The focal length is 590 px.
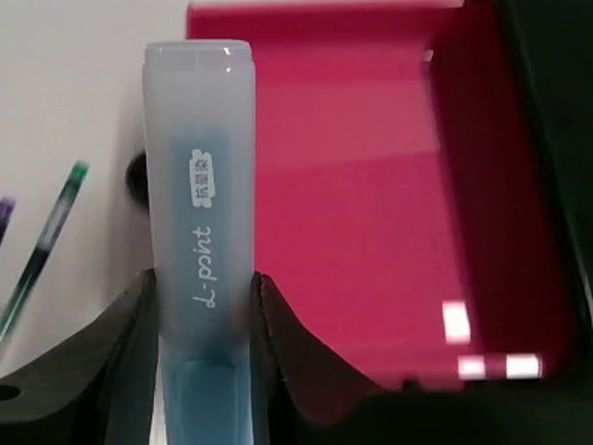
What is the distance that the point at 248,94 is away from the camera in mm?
126

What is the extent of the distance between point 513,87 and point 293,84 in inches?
3.85

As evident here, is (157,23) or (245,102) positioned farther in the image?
(157,23)

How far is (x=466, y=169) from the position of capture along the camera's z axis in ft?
0.898

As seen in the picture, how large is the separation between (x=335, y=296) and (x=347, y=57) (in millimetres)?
123

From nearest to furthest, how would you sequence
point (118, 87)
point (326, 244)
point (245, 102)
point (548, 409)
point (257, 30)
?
point (548, 409)
point (245, 102)
point (326, 244)
point (257, 30)
point (118, 87)

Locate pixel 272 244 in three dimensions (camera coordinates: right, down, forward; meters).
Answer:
(-0.011, 0.009, 0.253)

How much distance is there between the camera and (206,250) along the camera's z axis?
0.133 metres

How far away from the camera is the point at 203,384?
0.144 m

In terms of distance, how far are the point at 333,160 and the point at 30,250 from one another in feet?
0.623

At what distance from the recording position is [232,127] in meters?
0.125

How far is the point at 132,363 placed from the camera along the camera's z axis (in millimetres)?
98

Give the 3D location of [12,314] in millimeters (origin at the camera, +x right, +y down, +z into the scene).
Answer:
(-160, 52, 313)

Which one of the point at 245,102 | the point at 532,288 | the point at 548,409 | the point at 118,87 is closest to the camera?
the point at 548,409

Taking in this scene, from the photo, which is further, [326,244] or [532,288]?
[326,244]

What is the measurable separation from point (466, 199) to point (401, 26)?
0.300ft

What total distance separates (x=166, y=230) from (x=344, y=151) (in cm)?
15.8

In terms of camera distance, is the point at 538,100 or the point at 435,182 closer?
the point at 538,100

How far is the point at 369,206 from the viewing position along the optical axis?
0.881ft

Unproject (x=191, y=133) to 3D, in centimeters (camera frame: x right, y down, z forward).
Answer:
(-2.2, -1.9, 12.4)

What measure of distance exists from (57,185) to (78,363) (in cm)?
29.6

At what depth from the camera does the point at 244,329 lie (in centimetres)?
14.3

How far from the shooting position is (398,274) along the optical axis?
25.8 centimetres
